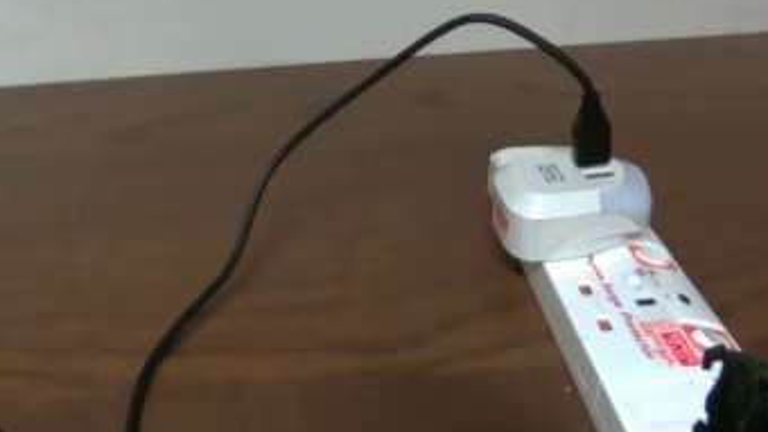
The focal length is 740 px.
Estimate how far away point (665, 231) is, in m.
0.39
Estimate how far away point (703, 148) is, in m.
0.46
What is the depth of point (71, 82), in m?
0.62
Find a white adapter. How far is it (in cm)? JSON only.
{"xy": [633, 322], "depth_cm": 30.2}
